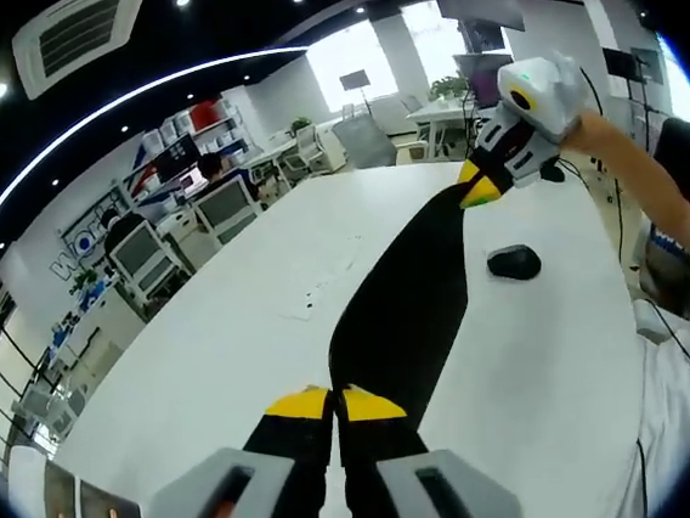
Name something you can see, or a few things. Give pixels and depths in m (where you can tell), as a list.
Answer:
- mouse (515, 263): 0.347 m
- ceiling vent (83, 26)
- white counter (222, 348): 0.468 m

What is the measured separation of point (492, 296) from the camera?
35.0 centimetres

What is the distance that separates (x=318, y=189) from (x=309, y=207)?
0.568ft

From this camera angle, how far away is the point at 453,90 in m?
2.494

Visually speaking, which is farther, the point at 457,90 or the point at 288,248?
the point at 457,90

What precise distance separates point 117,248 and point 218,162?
1.070 meters

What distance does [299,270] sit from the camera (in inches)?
23.51

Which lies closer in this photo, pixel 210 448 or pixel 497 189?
pixel 497 189

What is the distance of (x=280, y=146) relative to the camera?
3.756 metres

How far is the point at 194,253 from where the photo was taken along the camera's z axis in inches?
89.59

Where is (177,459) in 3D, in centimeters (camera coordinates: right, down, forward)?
(-28.5, 34.3, 26.6)

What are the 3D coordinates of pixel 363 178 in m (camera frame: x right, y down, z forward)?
(0.074, -0.314, 0.962)

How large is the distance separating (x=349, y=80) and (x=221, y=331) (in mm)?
5073

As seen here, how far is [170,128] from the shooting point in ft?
11.394

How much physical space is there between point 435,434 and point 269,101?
6554 mm

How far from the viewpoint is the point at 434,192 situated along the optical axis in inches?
26.70

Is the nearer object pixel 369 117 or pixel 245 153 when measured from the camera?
pixel 369 117

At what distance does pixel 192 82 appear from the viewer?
10.828 feet
